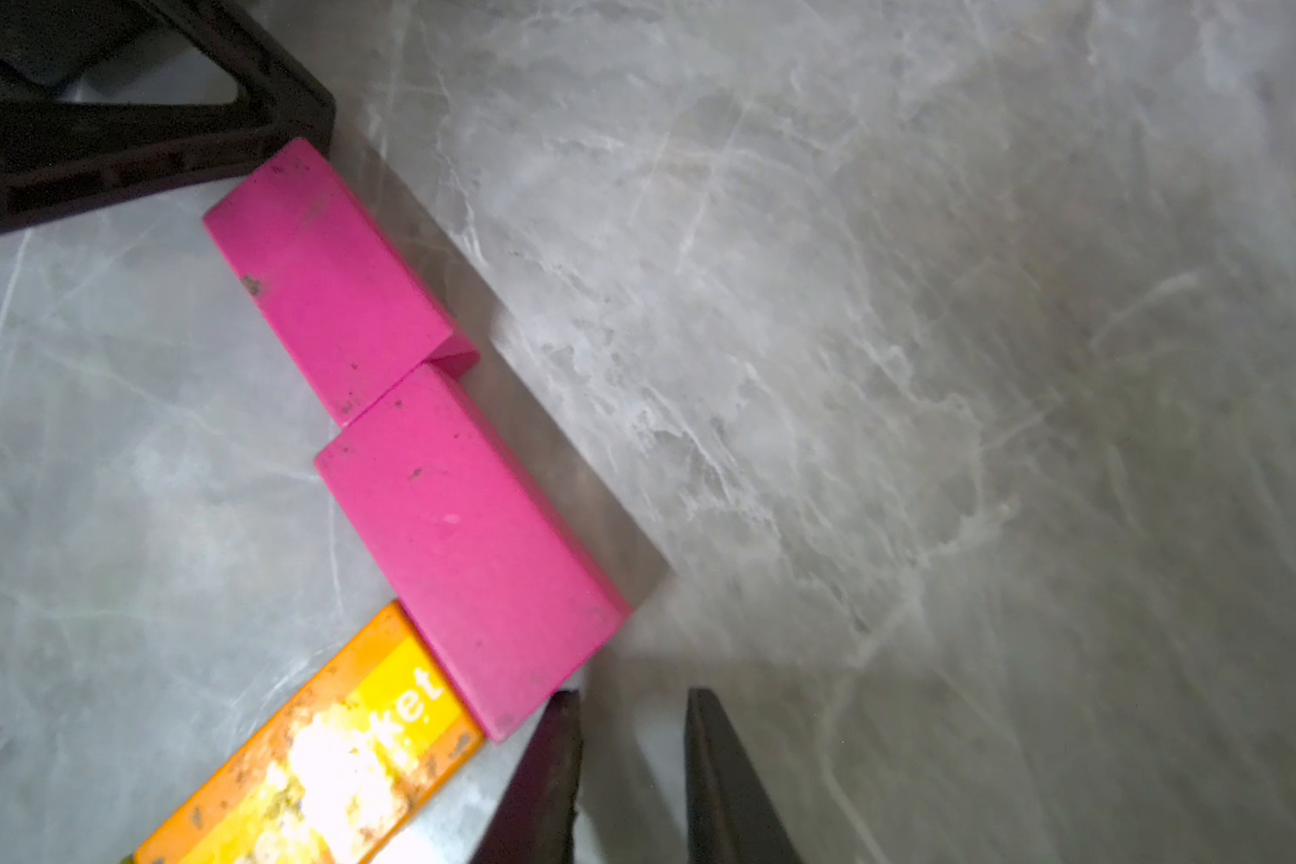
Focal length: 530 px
The longest side of the magenta block at 512,601 is approximately 5.9 centimeters.
Width-wise, the magenta block at 512,601 comes in at 3.0 centimeters.
The magenta block at 512,601 and the orange block at 375,732 are 3.0 centimeters apart.
